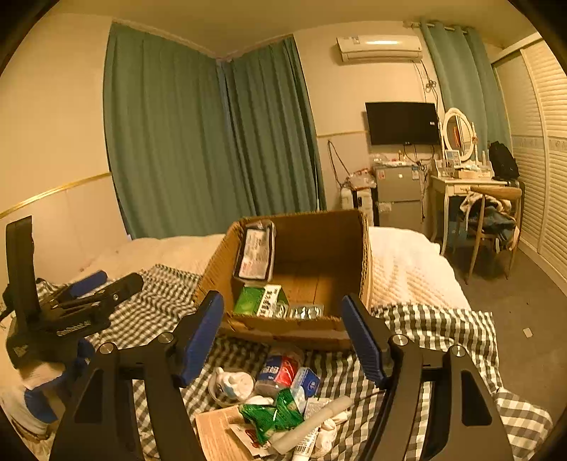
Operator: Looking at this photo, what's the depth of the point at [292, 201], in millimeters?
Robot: 2364 millimeters
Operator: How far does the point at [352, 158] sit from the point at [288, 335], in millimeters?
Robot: 1987 millimeters
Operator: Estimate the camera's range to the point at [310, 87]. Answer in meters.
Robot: 1.799 meters
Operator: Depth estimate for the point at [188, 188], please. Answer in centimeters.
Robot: 159.5 centimeters
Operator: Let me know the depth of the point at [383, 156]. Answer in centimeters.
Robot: 179.0 centimeters
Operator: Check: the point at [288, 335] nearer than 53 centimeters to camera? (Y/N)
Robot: Y
